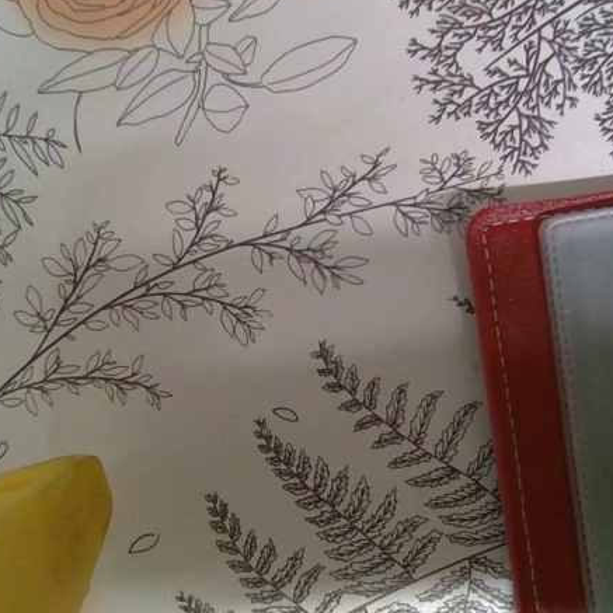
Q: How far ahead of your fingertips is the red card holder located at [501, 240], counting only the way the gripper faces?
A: Estimated 2.5 centimetres.
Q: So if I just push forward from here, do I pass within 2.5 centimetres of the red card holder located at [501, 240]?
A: No.
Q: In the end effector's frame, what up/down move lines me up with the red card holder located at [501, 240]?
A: It's 3.4 centimetres up in the gripper's frame.
